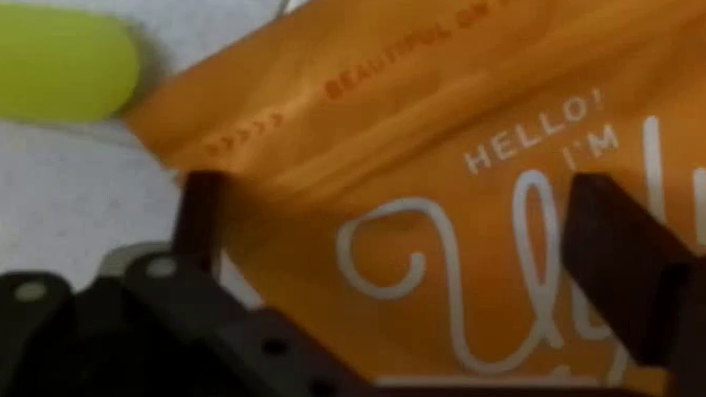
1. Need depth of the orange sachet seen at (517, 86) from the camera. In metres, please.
0.154 m
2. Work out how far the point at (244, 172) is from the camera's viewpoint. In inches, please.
6.0 in
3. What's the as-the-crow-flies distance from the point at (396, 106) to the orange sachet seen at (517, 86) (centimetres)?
2.4 cm
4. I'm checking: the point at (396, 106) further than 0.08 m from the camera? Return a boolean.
True
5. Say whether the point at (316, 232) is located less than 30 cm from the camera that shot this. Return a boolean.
True
